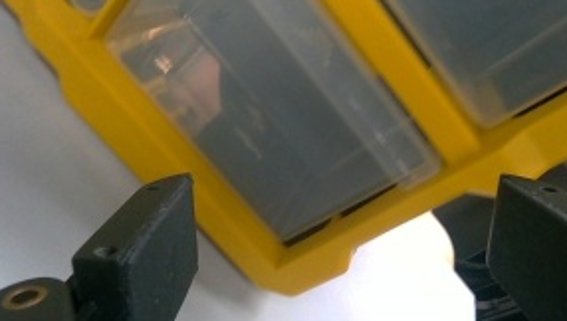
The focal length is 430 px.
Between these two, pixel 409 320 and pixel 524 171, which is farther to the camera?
pixel 409 320

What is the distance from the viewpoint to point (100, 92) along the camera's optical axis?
0.171m

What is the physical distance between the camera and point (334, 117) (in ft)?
0.513

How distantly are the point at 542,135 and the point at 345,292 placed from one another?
0.157 meters

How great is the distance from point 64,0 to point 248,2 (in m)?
0.078

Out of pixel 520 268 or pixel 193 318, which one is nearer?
pixel 520 268

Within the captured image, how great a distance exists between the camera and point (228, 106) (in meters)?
0.169

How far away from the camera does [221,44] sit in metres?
0.160

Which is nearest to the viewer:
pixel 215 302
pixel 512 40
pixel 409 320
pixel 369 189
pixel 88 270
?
pixel 88 270

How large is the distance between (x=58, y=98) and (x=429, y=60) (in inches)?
5.71

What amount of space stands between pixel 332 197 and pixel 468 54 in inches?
2.82

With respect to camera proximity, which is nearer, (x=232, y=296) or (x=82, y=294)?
(x=82, y=294)

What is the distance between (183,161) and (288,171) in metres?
0.043

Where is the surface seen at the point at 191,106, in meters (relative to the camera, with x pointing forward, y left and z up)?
(0.175, 0.036, 0.022)

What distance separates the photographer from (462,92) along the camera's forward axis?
136 millimetres

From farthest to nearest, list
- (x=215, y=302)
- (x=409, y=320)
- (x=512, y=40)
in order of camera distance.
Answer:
(x=409, y=320), (x=215, y=302), (x=512, y=40)

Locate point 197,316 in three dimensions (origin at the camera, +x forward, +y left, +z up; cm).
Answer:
(17.4, 3.5, -6.3)

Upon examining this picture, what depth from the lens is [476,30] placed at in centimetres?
12.8

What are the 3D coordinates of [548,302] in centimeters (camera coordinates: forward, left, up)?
(7.8, -5.0, -2.7)

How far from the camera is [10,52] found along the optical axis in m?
0.177

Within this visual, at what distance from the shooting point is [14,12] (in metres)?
0.187

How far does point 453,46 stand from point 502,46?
0.014 m

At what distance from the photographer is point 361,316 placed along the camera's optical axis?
0.828ft
